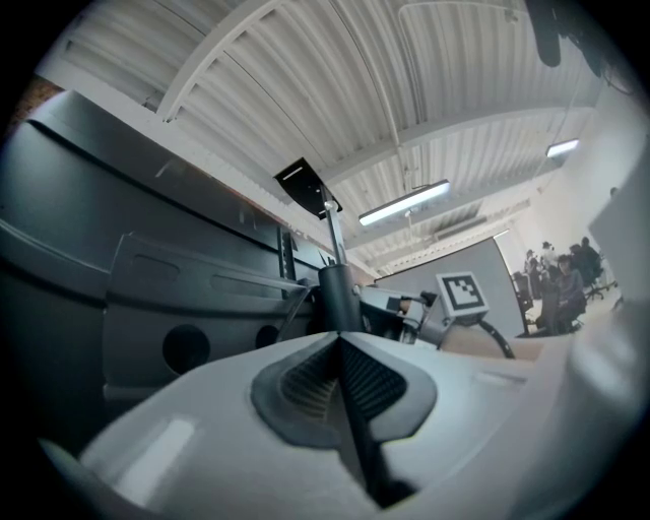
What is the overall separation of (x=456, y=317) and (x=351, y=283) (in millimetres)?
139

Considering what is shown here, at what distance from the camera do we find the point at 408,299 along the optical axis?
199 mm

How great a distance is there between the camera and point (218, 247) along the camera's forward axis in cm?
18.4

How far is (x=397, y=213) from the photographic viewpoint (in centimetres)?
239.1

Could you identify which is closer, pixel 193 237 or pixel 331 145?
pixel 193 237

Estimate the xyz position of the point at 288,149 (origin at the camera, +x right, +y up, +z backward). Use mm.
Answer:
(-373, 999, -1199)

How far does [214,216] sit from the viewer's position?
194mm

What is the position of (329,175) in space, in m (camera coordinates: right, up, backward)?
(-0.003, 0.836, -1.409)

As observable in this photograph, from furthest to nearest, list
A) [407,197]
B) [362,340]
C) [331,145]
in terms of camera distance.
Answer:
[407,197] > [331,145] > [362,340]

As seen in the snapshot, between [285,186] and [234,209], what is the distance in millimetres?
224

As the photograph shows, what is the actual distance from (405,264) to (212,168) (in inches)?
164.98

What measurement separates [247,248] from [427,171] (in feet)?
7.36

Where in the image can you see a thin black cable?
(497, 336)

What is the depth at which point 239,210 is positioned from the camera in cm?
25.6

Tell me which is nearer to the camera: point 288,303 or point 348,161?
point 288,303

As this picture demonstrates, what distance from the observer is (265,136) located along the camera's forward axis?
1.03 meters

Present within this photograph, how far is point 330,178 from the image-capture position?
1388 millimetres

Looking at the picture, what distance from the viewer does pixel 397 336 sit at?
0.21m
